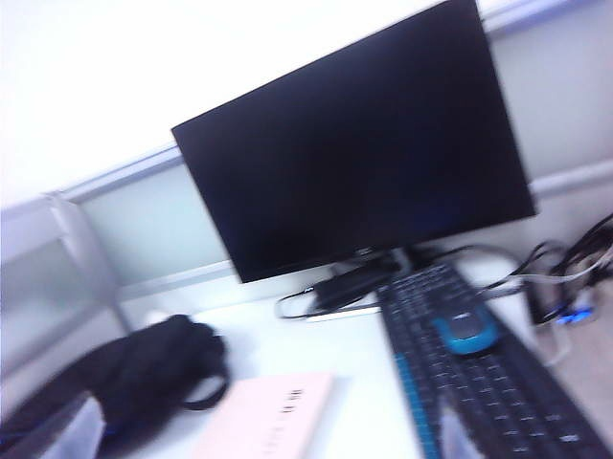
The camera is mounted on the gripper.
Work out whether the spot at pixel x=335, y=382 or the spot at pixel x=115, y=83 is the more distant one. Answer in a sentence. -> Of the spot at pixel x=335, y=382 and the spot at pixel x=115, y=83, the camera is farther from the spot at pixel x=115, y=83.
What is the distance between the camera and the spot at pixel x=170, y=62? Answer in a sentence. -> From where the picture was taken, the spot at pixel x=170, y=62 is about 34.1 inches away.
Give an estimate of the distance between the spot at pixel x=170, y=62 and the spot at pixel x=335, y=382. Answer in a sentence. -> The segment joining the spot at pixel x=170, y=62 and the spot at pixel x=335, y=382 has a length of 26.8 inches.
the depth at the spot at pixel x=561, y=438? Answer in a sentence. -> Along the camera's viewing axis, the spot at pixel x=561, y=438 is 13.9 inches out.
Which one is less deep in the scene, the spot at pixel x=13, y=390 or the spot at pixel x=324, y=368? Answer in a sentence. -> Of the two, the spot at pixel x=13, y=390 and the spot at pixel x=324, y=368, the one nearest the camera is the spot at pixel x=324, y=368.
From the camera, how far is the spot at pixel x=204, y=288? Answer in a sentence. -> Looking through the camera, the spot at pixel x=204, y=288 is about 40.7 inches away.
